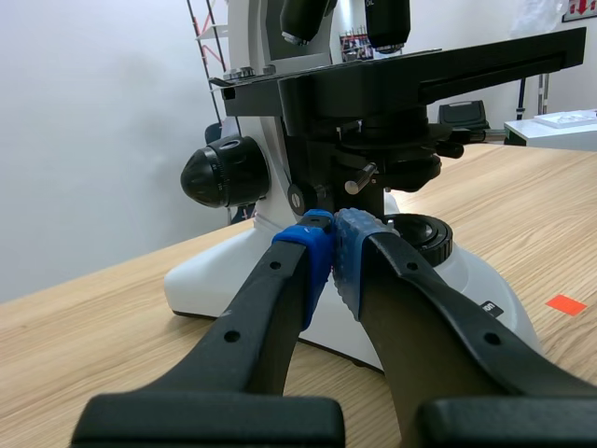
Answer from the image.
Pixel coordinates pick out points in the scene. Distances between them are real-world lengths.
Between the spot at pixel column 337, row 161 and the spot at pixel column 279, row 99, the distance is 58 millimeters.
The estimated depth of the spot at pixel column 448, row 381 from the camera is 73 millimeters.
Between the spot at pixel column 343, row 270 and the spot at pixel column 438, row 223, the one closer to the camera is the spot at pixel column 343, row 270.
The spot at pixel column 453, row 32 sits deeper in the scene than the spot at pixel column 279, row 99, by 1978 millimeters.
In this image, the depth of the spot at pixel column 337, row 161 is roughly 213 millimeters.
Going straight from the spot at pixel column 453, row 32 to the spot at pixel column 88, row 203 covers 2151 millimeters.
